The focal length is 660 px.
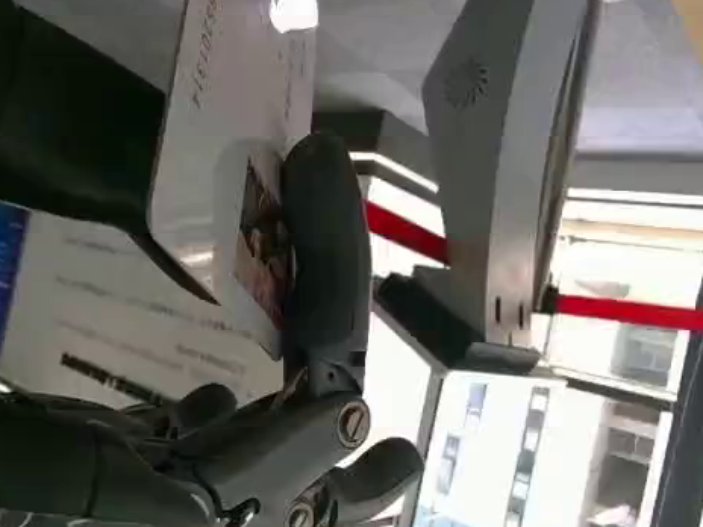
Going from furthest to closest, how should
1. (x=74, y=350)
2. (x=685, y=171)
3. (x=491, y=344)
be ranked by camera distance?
(x=74, y=350) > (x=685, y=171) > (x=491, y=344)

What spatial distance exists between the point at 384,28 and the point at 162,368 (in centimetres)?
224.1

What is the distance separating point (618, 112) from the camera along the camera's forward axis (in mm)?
2661

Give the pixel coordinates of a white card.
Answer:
[217,87]

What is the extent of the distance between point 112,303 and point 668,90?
10.212ft

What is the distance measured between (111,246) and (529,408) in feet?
8.708

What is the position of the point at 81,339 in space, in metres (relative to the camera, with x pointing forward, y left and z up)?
(4.023, 1.712, -0.486)

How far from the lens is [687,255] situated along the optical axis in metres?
3.237

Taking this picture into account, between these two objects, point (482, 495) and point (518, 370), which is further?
point (482, 495)

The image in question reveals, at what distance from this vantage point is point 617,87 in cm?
242.1

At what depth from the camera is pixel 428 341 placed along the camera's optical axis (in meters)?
1.076

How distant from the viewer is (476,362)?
111.2 cm

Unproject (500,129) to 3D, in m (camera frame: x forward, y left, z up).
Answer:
(1.191, -0.262, 0.237)

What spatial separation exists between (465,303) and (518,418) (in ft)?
8.435

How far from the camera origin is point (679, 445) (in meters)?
3.027

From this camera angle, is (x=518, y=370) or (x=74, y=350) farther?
(x=74, y=350)

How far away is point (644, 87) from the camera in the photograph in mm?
2378

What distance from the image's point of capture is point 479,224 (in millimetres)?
1188
